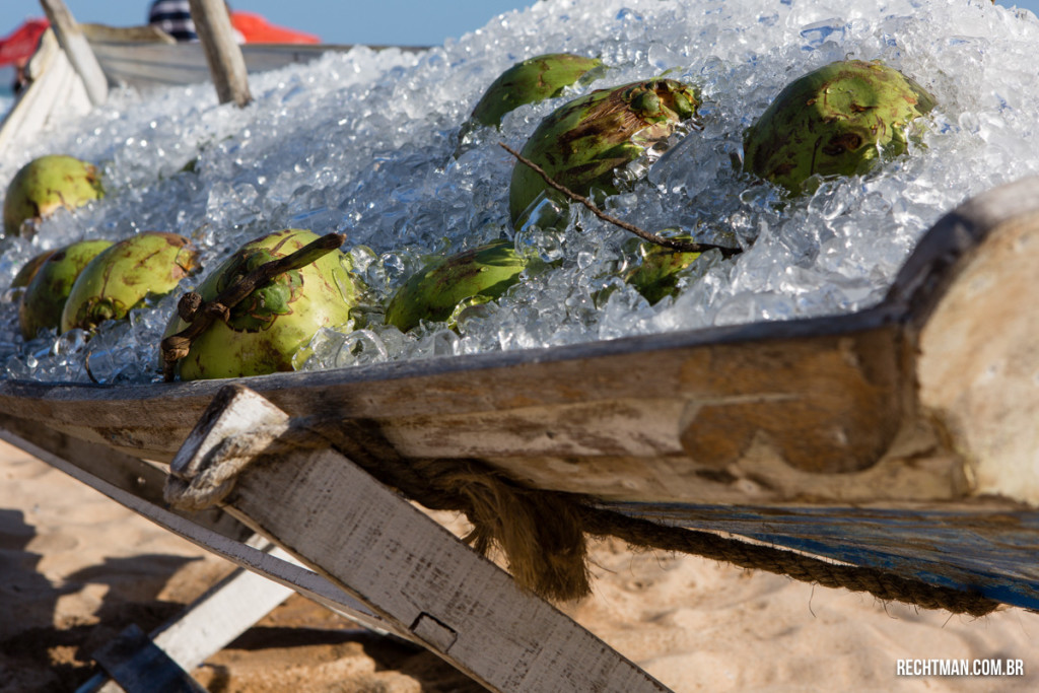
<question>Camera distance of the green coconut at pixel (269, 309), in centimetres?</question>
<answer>113.3 centimetres</answer>
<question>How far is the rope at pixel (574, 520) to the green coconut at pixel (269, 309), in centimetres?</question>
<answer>37.8 centimetres</answer>
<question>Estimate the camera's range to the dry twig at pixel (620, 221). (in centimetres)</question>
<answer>101.8 centimetres</answer>
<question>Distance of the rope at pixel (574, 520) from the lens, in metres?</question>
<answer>1.050 metres</answer>
